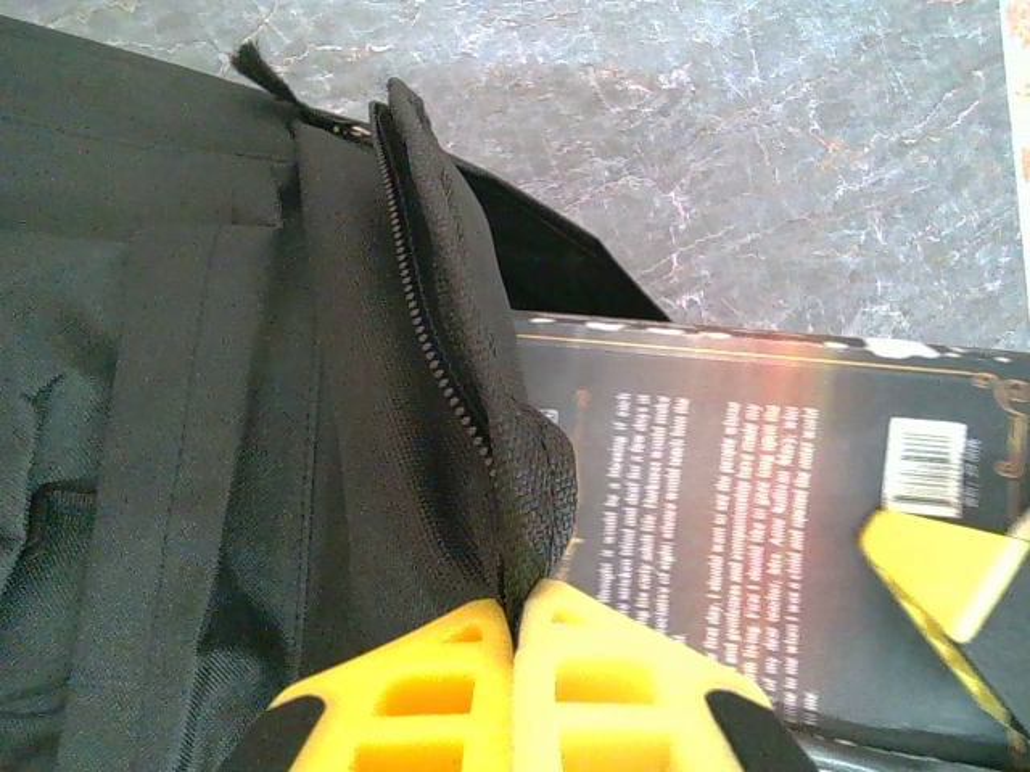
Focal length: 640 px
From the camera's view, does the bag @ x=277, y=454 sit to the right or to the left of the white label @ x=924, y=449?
left

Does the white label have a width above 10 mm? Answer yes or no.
yes

